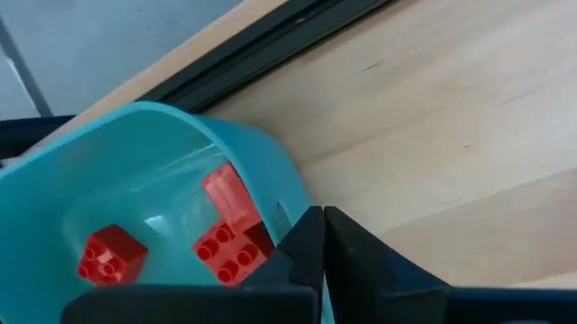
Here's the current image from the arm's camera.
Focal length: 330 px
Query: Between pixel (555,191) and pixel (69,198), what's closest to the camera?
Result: Pixel (555,191)
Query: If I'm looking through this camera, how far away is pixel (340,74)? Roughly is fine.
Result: 17 cm
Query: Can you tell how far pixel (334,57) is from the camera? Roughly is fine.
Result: 17 cm
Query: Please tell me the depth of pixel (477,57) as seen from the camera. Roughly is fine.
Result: 15 cm
